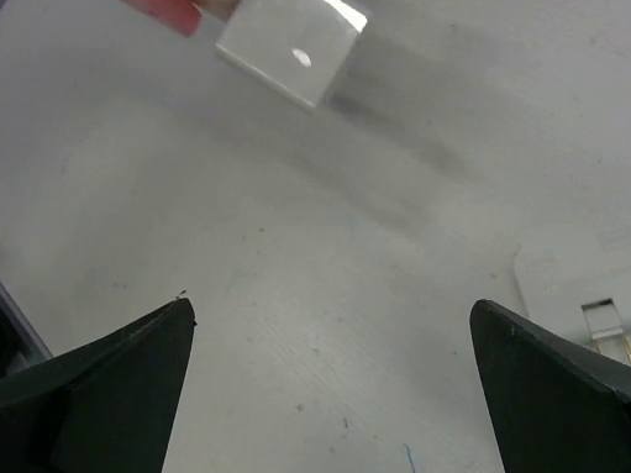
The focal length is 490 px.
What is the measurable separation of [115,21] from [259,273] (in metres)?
0.318

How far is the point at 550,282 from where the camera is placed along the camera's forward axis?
24.9cm

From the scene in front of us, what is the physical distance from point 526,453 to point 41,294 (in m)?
0.427

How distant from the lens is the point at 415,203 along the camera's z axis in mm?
300

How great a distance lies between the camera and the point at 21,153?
0.489 meters

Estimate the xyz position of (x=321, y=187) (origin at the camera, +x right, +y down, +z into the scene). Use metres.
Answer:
(0.004, -0.033, 0.331)

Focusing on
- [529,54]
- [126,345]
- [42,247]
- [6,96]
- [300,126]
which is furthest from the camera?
[6,96]

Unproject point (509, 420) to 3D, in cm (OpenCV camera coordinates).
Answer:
(4.7, 4.4, 11.3)

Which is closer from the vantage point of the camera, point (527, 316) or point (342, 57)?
point (342, 57)

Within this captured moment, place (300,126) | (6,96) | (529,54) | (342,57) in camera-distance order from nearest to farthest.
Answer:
(342,57)
(529,54)
(300,126)
(6,96)

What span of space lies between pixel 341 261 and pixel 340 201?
0.133ft

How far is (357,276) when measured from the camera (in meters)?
0.303

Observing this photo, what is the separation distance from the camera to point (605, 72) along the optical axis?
0.272 metres

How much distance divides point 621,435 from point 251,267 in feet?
0.933

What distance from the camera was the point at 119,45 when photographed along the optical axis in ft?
1.539

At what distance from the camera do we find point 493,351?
0.126m

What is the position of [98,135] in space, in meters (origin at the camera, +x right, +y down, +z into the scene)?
(-0.195, -0.091, 0.446)

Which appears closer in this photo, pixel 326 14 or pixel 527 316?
pixel 326 14

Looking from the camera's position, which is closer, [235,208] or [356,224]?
[356,224]

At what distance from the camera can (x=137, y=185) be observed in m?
0.408

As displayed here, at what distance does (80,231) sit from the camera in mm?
422

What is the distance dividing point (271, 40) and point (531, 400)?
18.2cm

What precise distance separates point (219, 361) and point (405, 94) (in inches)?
8.59
